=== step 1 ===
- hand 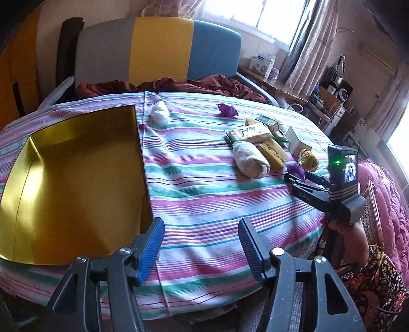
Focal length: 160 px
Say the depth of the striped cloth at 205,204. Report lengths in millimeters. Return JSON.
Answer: {"estimate_mm": 226}
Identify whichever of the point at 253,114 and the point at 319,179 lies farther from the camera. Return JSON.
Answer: {"estimate": "point at 253,114"}
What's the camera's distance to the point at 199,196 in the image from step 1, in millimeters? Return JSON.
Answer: {"estimate_mm": 233}
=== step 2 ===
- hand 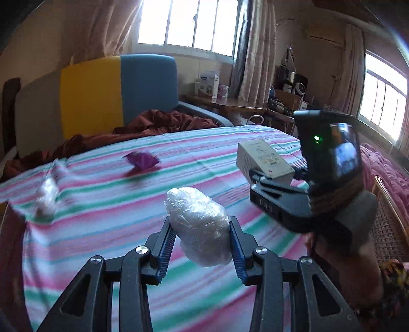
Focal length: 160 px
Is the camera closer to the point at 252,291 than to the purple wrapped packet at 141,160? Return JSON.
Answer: {"estimate": true}
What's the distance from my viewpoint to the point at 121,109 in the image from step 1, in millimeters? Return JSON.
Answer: {"estimate_mm": 262}
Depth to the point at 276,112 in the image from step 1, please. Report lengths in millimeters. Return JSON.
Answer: {"estimate_mm": 590}
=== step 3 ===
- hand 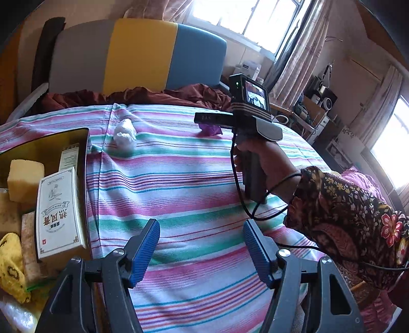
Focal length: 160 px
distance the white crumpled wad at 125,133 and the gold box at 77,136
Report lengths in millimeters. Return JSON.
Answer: {"estimate_mm": 86}
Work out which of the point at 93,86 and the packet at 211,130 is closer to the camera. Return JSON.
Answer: {"estimate": "packet at 211,130"}
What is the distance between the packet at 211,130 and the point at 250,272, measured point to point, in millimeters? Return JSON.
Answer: {"estimate_mm": 301}
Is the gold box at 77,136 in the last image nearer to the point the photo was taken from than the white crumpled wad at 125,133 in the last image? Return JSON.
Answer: {"estimate": true}
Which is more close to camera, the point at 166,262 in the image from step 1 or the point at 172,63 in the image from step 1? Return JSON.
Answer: {"estimate": "point at 166,262 in the image from step 1"}
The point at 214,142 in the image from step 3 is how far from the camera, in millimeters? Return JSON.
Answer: {"estimate_mm": 359}
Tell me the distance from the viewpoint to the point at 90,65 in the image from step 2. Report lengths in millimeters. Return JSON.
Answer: {"estimate_mm": 538}
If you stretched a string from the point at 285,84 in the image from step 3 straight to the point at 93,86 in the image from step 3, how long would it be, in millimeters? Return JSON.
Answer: {"estimate_mm": 1748}
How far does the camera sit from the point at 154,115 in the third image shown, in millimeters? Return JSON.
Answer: {"estimate_mm": 356}
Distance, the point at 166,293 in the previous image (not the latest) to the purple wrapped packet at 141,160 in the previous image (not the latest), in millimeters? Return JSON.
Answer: {"estimate_mm": 219}
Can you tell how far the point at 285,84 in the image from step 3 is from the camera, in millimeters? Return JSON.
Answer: {"estimate_mm": 1297}
